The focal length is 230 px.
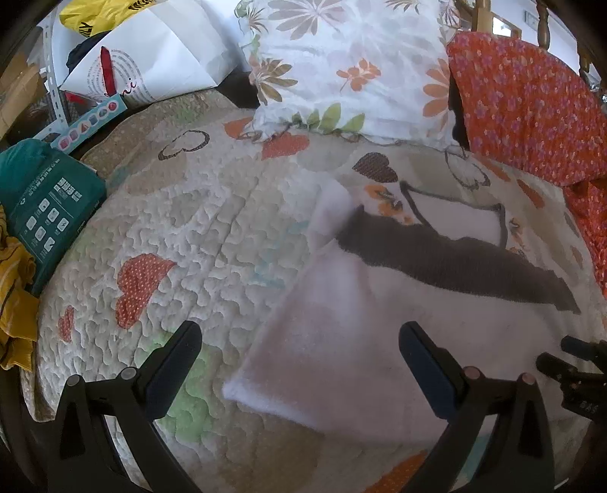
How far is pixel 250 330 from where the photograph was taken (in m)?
0.19

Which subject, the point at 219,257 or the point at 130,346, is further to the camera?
the point at 219,257

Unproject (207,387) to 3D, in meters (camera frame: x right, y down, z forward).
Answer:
(-0.074, 0.106, 0.152)

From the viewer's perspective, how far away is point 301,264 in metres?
0.23

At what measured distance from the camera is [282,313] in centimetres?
16.7

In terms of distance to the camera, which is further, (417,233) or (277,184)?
(277,184)

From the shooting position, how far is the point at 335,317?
0.570 ft

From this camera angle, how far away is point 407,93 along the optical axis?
1.019ft

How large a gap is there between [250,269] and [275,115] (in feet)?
1.02

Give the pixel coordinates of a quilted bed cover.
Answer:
(181, 235)

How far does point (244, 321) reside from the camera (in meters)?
0.19

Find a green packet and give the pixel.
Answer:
[49,205]

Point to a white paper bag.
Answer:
(151, 61)

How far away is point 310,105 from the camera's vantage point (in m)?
0.37

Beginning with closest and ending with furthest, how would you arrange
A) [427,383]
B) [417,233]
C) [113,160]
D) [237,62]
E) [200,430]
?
[427,383] → [200,430] → [417,233] → [113,160] → [237,62]

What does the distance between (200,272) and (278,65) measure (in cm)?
41.4

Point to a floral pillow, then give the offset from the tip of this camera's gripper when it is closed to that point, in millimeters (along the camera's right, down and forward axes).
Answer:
(342, 65), offset (75, -377, 184)

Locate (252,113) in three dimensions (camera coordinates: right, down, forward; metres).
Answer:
(-0.112, -0.329, 0.466)

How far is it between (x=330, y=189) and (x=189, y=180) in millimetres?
211

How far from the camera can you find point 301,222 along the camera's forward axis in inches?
10.62

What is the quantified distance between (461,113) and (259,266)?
55.1 centimetres
